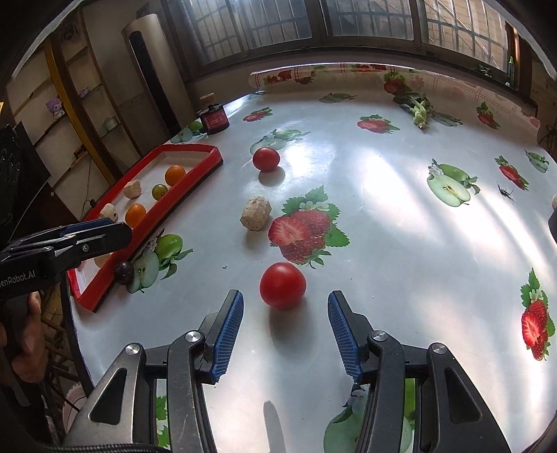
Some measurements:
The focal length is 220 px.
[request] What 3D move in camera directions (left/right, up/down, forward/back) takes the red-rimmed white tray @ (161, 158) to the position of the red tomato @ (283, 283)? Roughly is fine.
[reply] Right by 27 centimeters / down by 21 centimeters / back by 25 centimeters
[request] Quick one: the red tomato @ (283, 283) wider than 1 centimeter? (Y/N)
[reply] Y
